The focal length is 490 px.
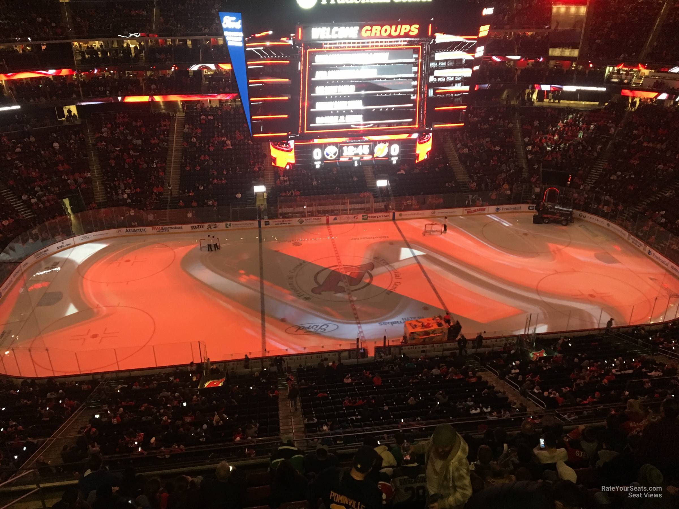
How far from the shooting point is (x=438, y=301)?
23688 mm

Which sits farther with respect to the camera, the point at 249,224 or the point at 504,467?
the point at 249,224

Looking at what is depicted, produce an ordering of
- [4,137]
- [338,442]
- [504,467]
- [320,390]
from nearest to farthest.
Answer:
[504,467], [338,442], [320,390], [4,137]

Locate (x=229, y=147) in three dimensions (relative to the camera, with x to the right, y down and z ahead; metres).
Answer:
(-8.40, -8.12, 37.62)

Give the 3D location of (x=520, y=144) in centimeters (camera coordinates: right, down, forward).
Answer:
(1467, -896, 4012)

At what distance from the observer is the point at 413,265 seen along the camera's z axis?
90.1ft

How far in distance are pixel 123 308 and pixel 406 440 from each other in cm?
1876

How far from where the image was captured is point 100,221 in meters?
30.7

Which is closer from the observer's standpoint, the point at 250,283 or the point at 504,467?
the point at 504,467

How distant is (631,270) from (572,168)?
42.0ft

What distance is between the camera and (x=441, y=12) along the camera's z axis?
21797 millimetres

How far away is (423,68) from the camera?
23016mm

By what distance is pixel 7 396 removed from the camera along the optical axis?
611 inches

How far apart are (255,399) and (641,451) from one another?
11019 millimetres

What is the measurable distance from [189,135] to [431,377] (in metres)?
29.8

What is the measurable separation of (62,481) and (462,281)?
67.5 ft

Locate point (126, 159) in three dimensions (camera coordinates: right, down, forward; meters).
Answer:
(-15.29, -6.79, 35.50)

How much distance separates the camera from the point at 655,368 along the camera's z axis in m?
15.4

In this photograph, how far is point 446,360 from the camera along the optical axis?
17.8m

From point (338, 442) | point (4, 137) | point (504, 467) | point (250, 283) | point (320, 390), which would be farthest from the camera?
point (4, 137)

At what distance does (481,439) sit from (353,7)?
60.3 feet

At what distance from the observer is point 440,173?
3753cm

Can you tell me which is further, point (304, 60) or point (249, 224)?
point (249, 224)
